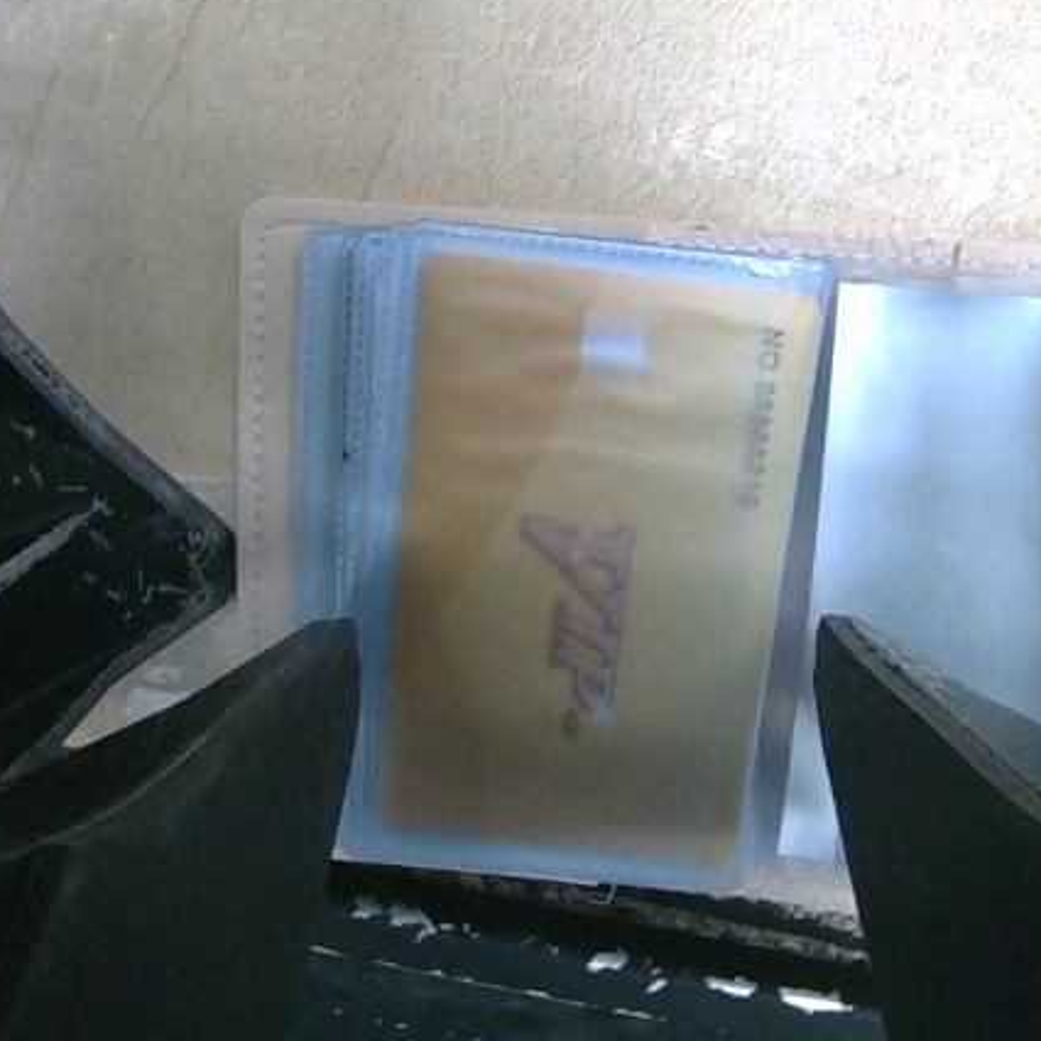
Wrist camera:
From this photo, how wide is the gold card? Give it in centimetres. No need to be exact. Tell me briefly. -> The gold card measures 5 centimeters across.
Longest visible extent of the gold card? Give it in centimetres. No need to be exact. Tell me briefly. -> The real-world length of the gold card comes to approximately 8 centimeters.
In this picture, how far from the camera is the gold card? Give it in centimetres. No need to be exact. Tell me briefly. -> From the viewpoint of this photo, the gold card is 14 centimeters away.
